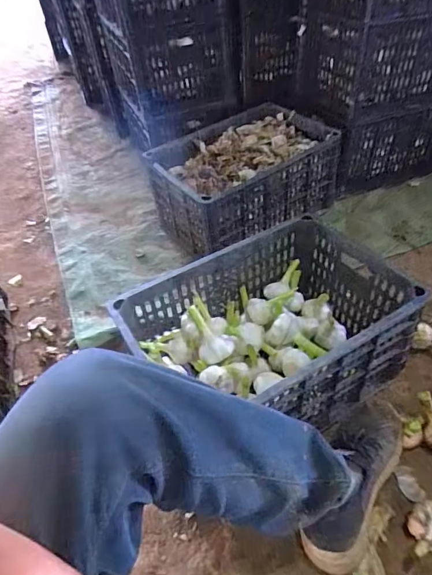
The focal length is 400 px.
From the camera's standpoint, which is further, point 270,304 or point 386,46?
point 386,46

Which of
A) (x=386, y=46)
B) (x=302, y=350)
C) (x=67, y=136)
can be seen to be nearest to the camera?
(x=302, y=350)

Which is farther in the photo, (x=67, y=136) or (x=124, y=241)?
(x=67, y=136)

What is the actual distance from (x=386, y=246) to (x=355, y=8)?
0.60 meters

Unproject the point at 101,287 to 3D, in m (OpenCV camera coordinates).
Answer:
(-0.298, 0.000, 1.052)

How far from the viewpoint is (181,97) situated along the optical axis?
1238 millimetres

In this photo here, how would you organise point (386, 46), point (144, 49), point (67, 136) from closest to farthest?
point (386, 46)
point (144, 49)
point (67, 136)

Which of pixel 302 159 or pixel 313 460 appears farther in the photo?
pixel 302 159

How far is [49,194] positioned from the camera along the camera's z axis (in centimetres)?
143.2

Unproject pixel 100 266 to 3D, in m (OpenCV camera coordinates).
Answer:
(-0.316, -0.059, 1.104)

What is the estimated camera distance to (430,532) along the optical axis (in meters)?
0.55

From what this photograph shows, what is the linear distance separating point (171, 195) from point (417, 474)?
0.80 meters

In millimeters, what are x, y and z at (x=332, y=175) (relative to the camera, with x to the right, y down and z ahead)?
(326, -314, 1125)

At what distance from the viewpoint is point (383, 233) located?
3.646 feet

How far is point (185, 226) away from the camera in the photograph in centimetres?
108.8

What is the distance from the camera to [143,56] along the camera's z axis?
3.771ft

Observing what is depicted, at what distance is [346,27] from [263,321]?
0.80m

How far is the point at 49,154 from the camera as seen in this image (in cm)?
157.8

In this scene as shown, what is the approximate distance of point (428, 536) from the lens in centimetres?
54.7

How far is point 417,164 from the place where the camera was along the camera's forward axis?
50.85 inches

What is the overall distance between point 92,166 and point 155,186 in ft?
1.79

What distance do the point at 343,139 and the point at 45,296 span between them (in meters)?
0.89

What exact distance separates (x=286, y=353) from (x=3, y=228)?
103.7 centimetres
